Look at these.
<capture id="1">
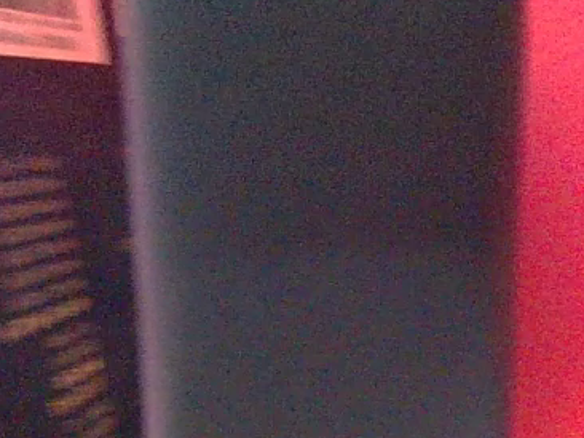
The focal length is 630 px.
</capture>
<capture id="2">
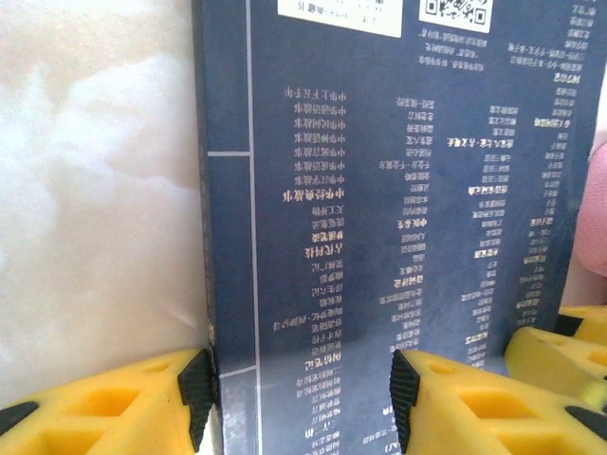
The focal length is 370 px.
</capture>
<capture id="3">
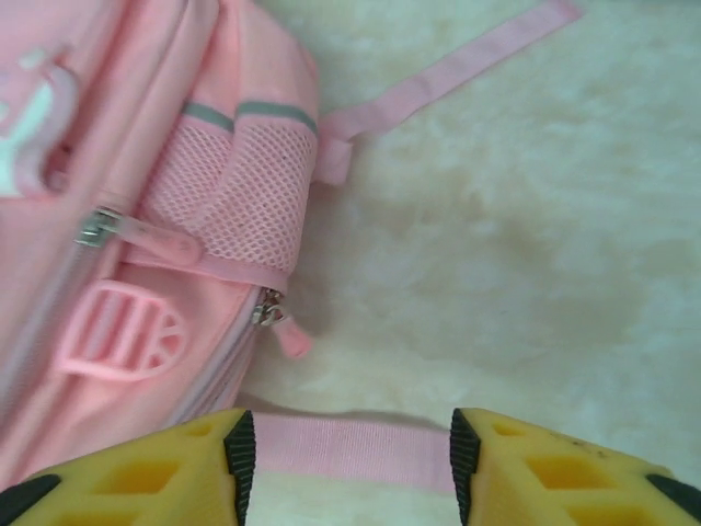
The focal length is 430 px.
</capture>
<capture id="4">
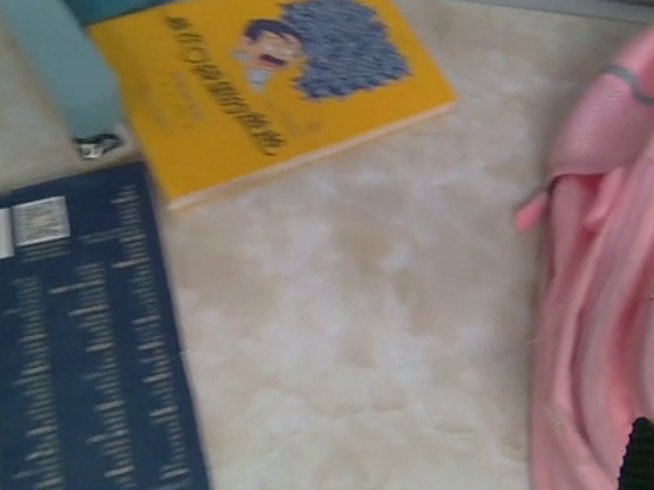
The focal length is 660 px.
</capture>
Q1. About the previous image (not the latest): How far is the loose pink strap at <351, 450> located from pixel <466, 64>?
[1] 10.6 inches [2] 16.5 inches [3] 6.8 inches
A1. 1

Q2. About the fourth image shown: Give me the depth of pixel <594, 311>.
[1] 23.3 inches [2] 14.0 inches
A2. 2

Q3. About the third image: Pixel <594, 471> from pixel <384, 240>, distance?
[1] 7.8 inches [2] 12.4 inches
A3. 1

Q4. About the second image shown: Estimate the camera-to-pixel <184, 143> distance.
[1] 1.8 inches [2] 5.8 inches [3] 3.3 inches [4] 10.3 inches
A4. 3

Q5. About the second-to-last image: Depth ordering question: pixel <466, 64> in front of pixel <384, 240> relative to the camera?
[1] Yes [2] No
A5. 2

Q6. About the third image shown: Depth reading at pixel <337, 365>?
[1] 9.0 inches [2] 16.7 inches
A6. 1

